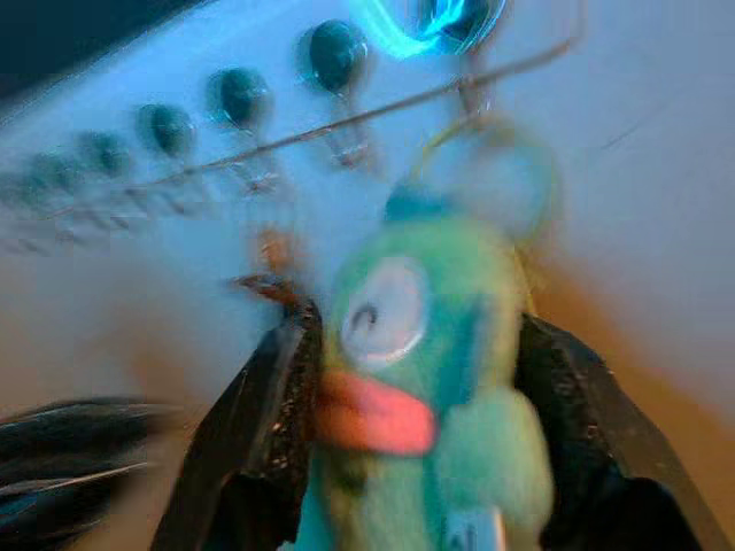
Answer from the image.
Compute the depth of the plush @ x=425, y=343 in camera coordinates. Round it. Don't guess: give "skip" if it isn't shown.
0.09 m
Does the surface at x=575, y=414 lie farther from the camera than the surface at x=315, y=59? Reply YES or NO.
NO
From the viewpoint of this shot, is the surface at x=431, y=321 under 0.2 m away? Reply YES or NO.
YES
